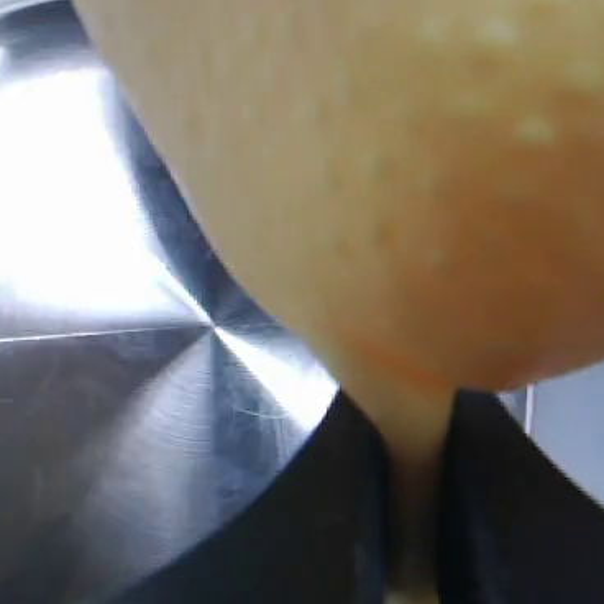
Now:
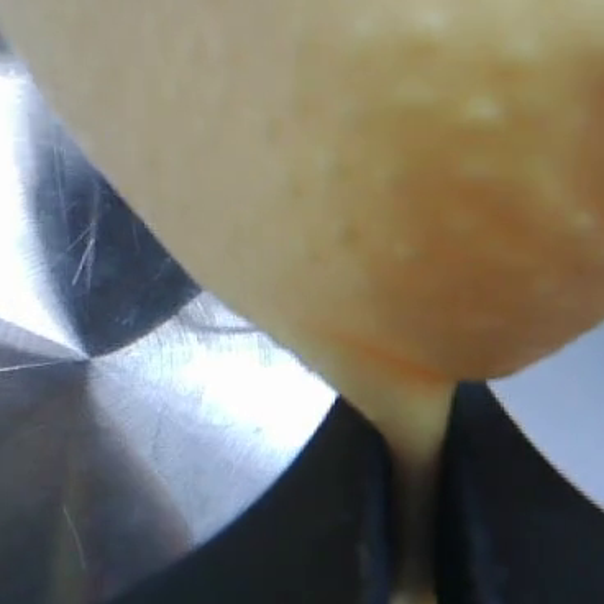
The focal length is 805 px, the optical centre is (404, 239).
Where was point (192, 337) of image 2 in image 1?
hidden
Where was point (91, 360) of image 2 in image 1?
[214, 326]
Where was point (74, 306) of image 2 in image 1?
[197, 271]
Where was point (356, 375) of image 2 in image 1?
moved
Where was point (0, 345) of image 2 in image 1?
[137, 304]
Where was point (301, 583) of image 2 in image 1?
on the gripper
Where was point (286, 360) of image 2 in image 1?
hidden
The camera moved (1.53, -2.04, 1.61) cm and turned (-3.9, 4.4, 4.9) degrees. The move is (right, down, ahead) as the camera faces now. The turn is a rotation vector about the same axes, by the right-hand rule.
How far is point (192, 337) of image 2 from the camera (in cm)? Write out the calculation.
Same point in image 1: hidden, so can't triangulate
Estimated depth: about 28.1 cm
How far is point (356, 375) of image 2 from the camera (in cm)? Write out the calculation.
Same point in image 1: it moved, so can't triangulate
Estimated depth: about 8.9 cm
